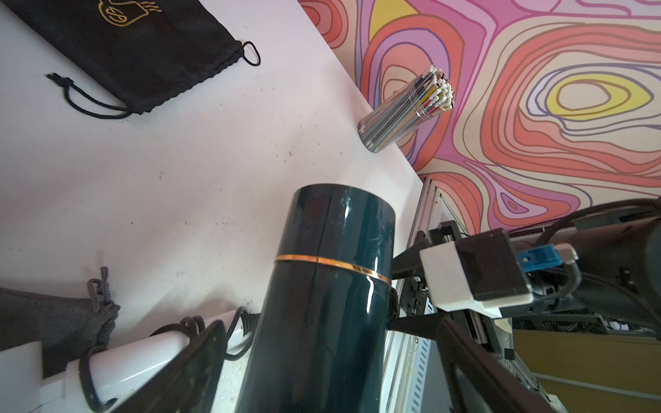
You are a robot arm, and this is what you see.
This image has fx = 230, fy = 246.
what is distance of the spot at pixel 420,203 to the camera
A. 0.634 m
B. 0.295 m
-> A
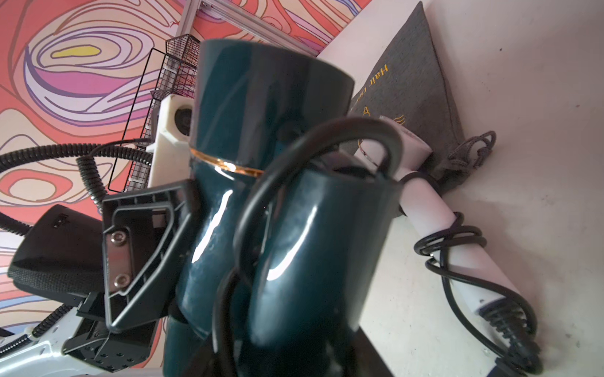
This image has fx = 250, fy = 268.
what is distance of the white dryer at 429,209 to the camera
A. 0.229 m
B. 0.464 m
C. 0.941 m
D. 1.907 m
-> A
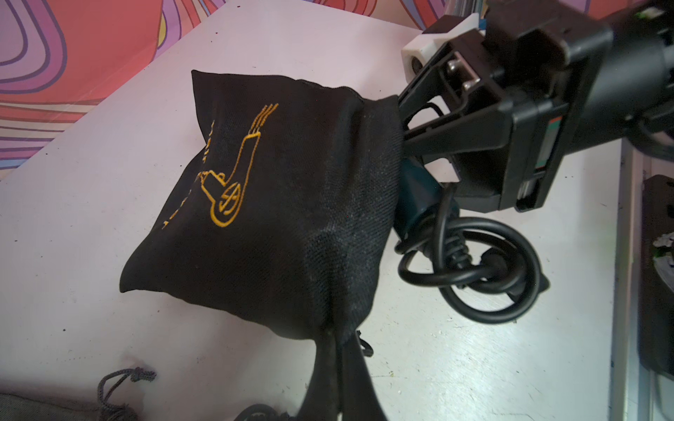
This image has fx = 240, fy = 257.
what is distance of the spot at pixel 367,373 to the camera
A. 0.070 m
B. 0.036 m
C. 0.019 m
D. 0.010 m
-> A
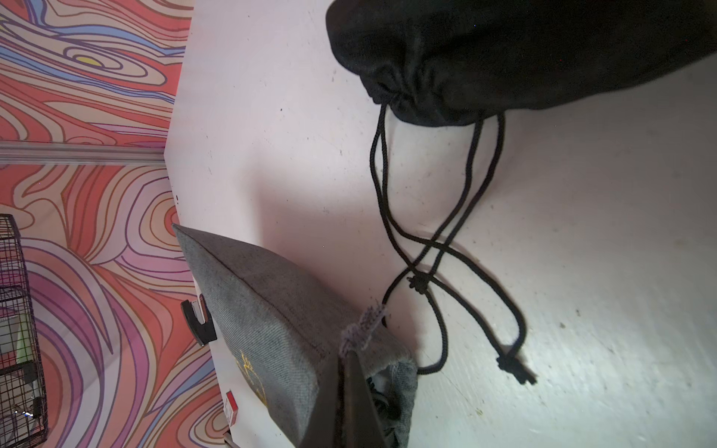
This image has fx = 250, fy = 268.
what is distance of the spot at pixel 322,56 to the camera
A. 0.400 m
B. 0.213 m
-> B
